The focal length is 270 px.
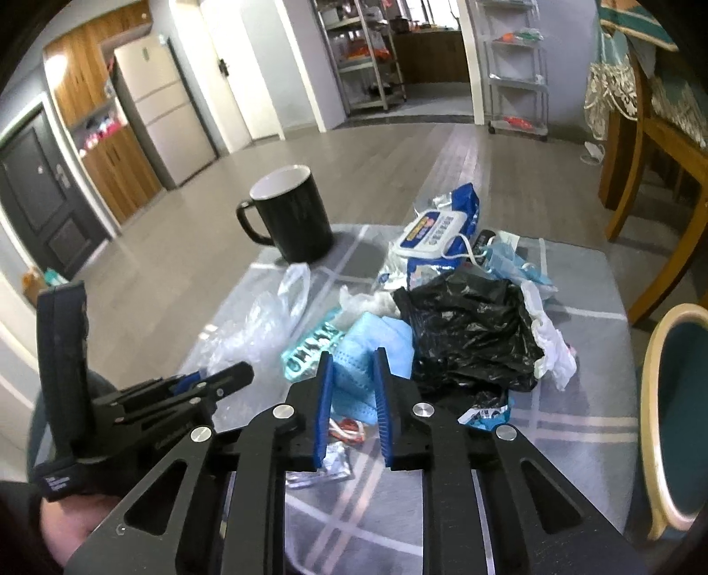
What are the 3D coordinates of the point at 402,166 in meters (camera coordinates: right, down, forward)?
(0.199, -0.521, 1.038)

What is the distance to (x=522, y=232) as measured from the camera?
0.63m

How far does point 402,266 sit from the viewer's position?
27.0 cm

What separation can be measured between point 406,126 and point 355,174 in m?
0.73

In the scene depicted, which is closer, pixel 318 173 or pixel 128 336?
pixel 128 336

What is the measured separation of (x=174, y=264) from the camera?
3.365 feet

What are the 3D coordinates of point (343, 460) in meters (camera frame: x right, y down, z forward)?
(-0.009, 0.134, 0.188)

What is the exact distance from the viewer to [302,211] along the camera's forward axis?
0.31 m

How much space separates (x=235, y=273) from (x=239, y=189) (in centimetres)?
83.7

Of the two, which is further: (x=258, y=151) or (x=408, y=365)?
(x=258, y=151)

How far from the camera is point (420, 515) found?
0.482 feet

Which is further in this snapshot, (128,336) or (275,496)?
(128,336)

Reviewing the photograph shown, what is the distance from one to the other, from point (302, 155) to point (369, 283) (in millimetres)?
1487

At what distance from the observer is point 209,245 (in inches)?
40.46

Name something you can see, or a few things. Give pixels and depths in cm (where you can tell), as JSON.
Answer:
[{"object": "black plastic bag", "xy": [468, 332], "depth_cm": 16.7}, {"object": "teal-cushioned chair", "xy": [677, 416]}, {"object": "blue face mask", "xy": [376, 340]}, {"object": "small foil wrapper", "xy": [329, 464], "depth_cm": 18.3}, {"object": "teal wrapper", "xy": [309, 349]}, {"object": "black mug", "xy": [291, 212], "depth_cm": 30.6}]

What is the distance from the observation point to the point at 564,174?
78.0 cm

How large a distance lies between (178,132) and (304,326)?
9.026ft

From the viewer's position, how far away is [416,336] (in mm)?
172
